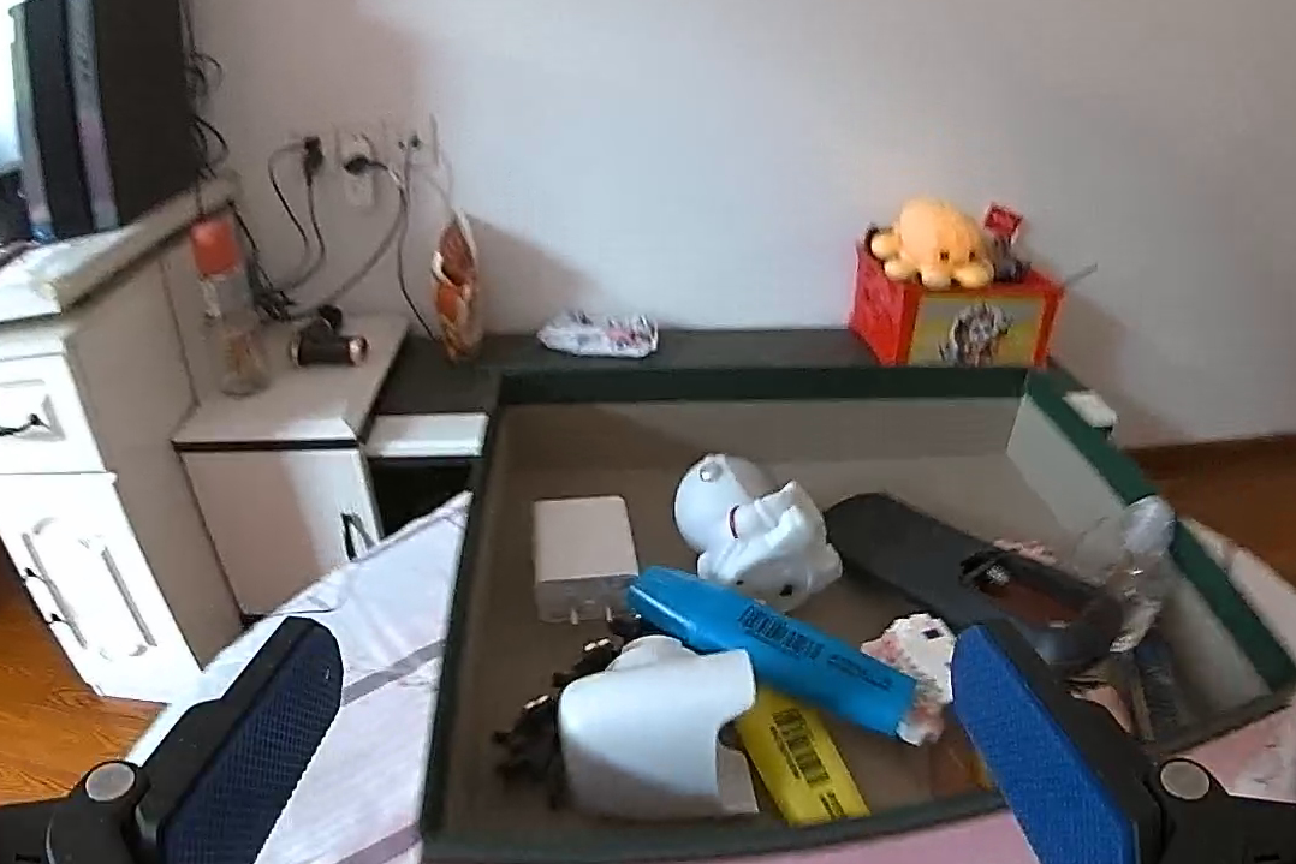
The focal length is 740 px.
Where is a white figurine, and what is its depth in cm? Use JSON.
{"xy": [754, 531], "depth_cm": 25.6}
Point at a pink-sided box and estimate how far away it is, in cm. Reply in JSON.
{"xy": [988, 450], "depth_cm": 37.6}
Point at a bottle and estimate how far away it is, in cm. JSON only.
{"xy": [213, 238], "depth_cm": 87.3}
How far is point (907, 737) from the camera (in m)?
0.209
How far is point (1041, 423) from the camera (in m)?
0.346
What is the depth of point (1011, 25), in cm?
108.9
